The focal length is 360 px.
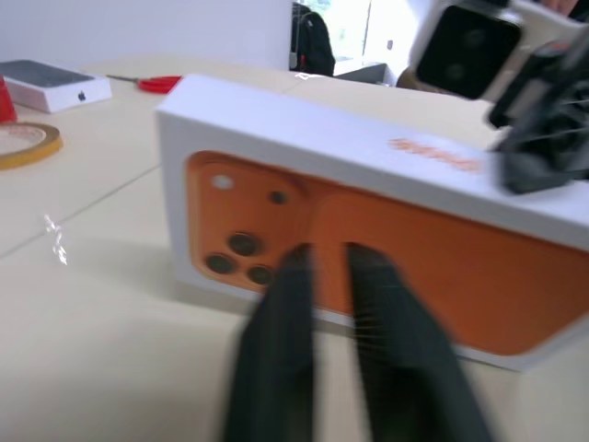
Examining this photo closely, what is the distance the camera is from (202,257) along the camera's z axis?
16.0 cm

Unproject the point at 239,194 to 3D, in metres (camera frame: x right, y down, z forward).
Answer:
(-0.020, -0.010, 0.131)

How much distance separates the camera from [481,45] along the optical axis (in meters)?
0.180

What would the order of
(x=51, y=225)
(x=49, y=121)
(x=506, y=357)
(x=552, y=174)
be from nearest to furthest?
1. (x=552, y=174)
2. (x=506, y=357)
3. (x=51, y=225)
4. (x=49, y=121)

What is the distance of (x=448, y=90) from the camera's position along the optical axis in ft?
0.653

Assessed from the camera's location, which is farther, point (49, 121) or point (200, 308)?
point (49, 121)

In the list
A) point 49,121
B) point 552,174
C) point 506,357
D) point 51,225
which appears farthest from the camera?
point 49,121

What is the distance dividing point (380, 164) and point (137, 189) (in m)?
0.245

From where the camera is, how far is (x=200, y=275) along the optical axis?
0.170 metres

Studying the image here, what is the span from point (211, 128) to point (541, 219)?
10.9 centimetres

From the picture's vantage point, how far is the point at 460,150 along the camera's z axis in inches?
4.99

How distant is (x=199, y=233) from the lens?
150 mm

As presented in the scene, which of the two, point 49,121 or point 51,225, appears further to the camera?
point 49,121

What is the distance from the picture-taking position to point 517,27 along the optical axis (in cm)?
17.1

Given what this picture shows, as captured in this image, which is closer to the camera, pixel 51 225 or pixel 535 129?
pixel 535 129

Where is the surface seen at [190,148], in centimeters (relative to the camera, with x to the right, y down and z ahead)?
(-3.5, -2.5, 12.3)

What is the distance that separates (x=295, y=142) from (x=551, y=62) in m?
0.125

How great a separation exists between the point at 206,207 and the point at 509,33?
16.5cm

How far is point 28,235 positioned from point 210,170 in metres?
0.190

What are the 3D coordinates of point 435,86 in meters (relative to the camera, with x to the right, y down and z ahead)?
(0.077, -0.075, 0.199)

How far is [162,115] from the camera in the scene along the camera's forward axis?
0.118 meters

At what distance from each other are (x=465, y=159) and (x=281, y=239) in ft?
0.234

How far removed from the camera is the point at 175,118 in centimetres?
11.7
